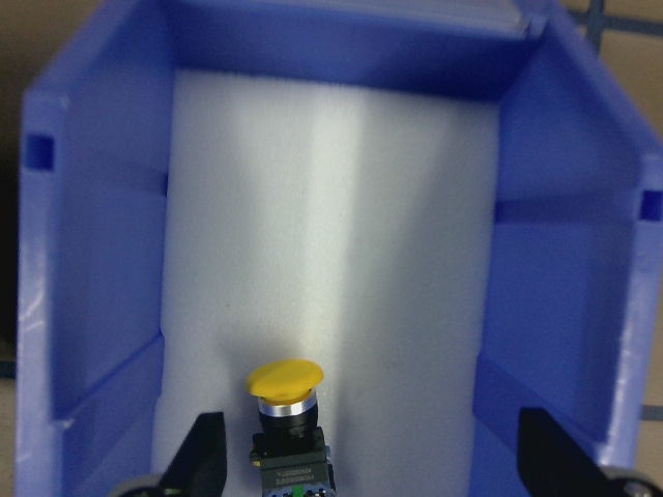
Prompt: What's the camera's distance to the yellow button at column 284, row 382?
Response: It's roughly 24.7 centimetres from the lens.

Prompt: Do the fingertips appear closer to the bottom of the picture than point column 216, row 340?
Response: Yes.

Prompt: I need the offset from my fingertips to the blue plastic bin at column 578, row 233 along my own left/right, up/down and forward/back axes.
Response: The fingertips need to go 9.2 centimetres to the right, 6.1 centimetres up and 4.9 centimetres forward.

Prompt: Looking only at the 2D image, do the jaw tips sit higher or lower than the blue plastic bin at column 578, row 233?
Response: The jaw tips are lower in the 2D image.

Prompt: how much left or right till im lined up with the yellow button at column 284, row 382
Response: About 3.8 centimetres to the left.

